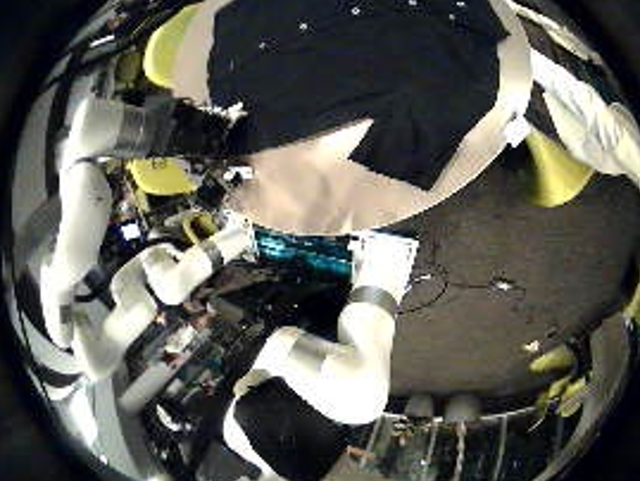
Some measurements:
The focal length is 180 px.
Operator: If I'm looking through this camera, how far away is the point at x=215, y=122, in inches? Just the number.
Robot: 10
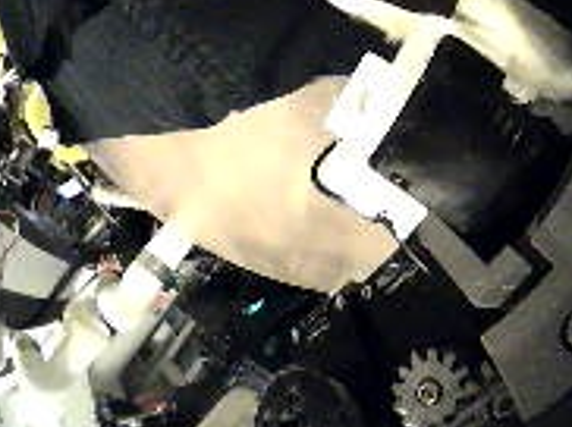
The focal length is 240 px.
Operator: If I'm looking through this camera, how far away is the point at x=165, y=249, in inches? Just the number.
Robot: 21
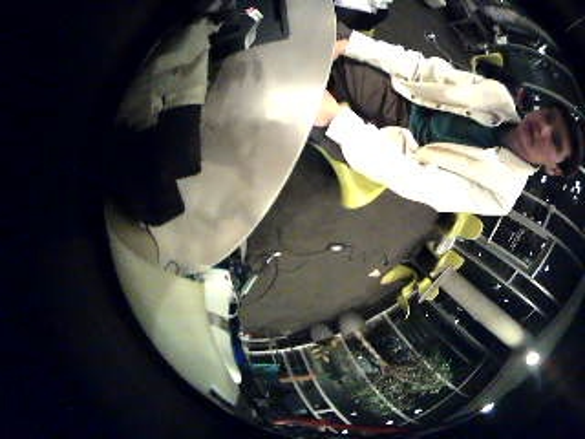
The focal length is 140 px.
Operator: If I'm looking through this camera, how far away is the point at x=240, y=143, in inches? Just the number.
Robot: 7
